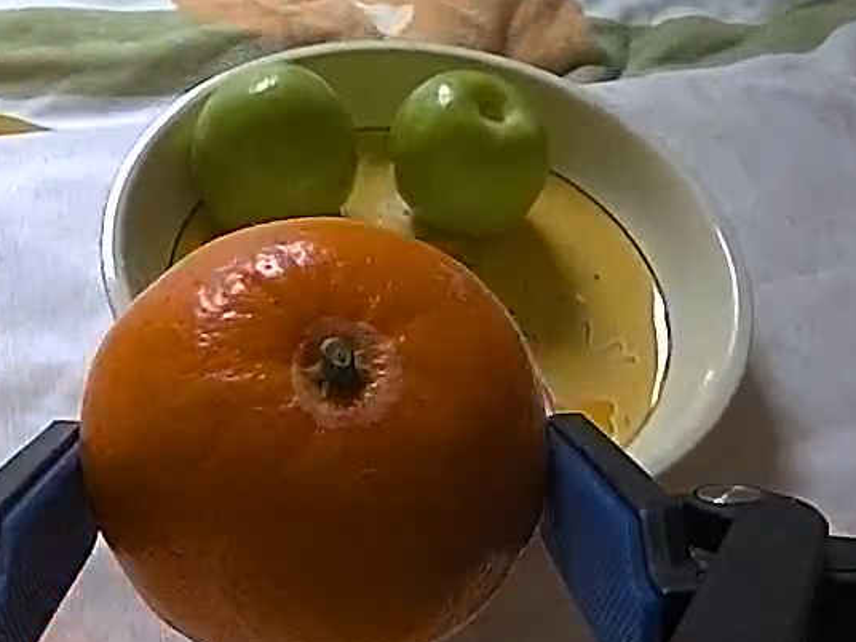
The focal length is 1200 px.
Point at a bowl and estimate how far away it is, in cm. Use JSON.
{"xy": [653, 200], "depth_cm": 40.3}
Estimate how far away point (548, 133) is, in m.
0.386
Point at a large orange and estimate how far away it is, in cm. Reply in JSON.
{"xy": [317, 417], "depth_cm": 12.3}
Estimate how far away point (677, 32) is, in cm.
82.8
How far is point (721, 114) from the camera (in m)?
0.482
